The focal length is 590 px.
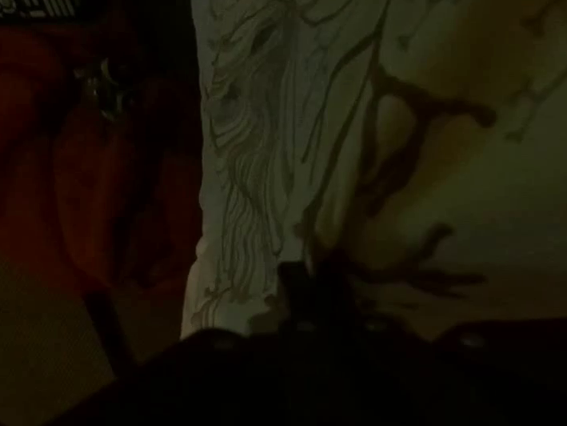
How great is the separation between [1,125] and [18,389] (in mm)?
353

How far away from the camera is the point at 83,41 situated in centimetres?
61.7

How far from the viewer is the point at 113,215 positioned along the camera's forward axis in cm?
61.4

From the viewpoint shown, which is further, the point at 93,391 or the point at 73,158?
the point at 93,391

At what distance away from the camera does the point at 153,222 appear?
0.653m

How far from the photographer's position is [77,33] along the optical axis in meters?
0.612

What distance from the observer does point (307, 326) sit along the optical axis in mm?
130

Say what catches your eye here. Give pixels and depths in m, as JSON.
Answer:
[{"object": "crumpled red cloth", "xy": [9, 142], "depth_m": 0.636}, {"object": "remote control", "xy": [9, 1], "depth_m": 0.592}]

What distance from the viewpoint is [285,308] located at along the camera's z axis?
5.57 inches

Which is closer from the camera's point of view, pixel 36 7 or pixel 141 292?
pixel 36 7

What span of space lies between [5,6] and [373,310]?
0.599 m

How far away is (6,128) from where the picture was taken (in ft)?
2.063

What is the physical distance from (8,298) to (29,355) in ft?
0.264

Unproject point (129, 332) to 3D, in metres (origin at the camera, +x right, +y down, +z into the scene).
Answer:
(-0.193, 0.151, 0.716)

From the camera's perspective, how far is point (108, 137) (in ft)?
2.048

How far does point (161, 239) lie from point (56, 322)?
18.9 centimetres

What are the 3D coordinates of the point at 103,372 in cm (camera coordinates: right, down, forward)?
(-22.9, 20.4, 71.9)

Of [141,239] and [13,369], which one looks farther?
[13,369]
